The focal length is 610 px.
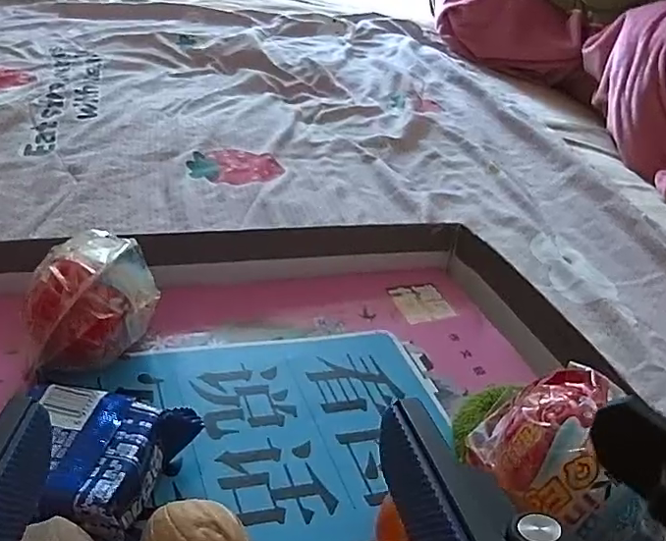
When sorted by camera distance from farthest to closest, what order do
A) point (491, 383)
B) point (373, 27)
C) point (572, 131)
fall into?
point (373, 27)
point (572, 131)
point (491, 383)

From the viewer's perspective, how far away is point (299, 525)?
19.6 cm

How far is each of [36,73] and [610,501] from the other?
56.7 centimetres

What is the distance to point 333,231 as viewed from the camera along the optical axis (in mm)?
327

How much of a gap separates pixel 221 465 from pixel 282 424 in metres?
0.033

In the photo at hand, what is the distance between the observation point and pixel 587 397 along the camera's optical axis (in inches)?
6.68

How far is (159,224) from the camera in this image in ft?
1.170

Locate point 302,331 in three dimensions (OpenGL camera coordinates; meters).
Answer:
(-0.015, -0.029, -0.290)

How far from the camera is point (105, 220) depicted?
0.349m

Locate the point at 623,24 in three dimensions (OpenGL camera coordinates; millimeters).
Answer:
(410, 324, -714)

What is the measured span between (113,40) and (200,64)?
0.113 meters

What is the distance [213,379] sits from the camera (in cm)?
25.0

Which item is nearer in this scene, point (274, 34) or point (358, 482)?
point (358, 482)

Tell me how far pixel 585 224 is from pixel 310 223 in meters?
0.244

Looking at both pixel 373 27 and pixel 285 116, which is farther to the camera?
pixel 373 27

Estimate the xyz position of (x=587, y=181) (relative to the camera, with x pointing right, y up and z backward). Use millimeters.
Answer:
(236, 78, -517)

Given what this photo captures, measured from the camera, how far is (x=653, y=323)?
374 millimetres

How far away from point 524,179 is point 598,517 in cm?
42.0

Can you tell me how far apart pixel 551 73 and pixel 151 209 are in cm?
74.0

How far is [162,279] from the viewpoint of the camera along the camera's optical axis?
296 millimetres

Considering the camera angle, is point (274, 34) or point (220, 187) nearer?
point (220, 187)

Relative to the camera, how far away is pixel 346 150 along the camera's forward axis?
50.8cm

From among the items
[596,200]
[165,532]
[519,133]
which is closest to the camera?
[165,532]
